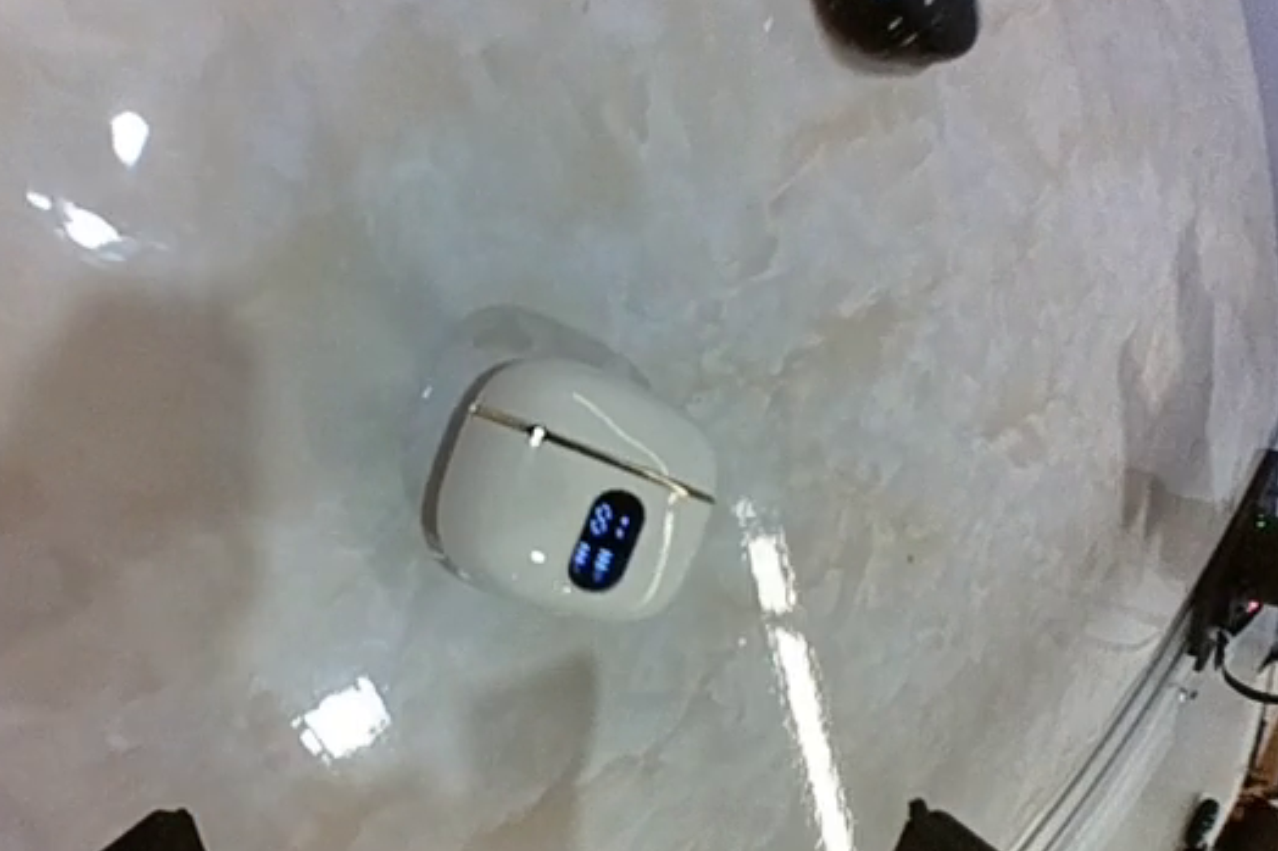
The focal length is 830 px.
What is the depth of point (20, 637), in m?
0.12
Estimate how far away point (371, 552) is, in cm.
14.9
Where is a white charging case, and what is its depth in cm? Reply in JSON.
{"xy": [569, 498], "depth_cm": 14.3}
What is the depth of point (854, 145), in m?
0.19
